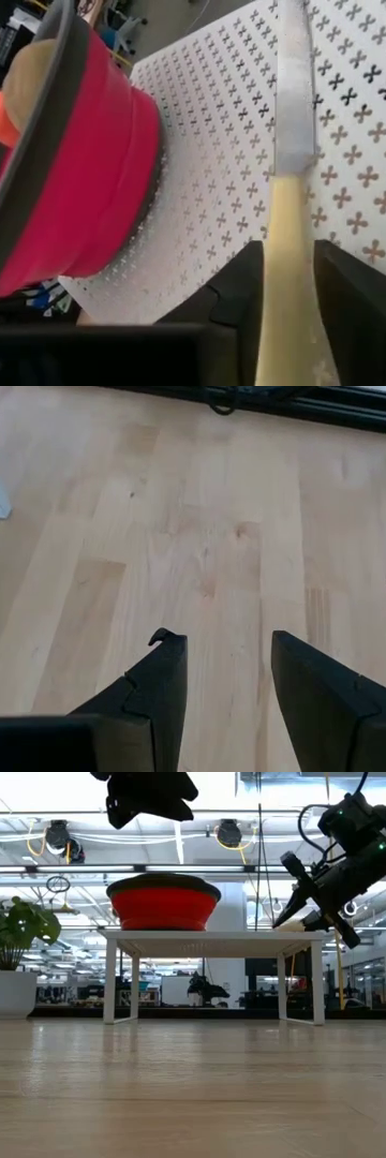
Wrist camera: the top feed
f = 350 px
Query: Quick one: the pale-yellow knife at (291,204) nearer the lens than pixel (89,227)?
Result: Yep
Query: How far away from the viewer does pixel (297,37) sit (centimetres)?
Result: 16 centimetres
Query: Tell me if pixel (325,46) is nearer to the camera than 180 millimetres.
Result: Yep
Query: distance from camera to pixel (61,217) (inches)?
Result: 7 inches
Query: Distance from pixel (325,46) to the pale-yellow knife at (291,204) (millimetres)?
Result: 73 millimetres
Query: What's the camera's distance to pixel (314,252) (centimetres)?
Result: 10 centimetres
